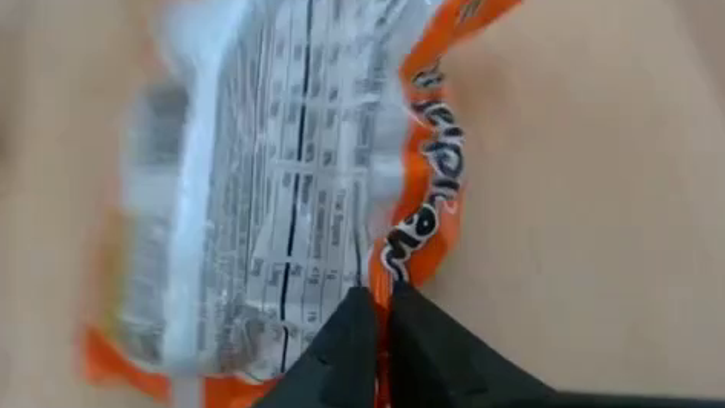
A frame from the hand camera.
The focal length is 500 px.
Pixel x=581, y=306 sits 0.137m from the camera.
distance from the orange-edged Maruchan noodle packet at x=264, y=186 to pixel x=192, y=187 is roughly 0.018m
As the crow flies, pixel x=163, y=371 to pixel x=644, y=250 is 0.131m.
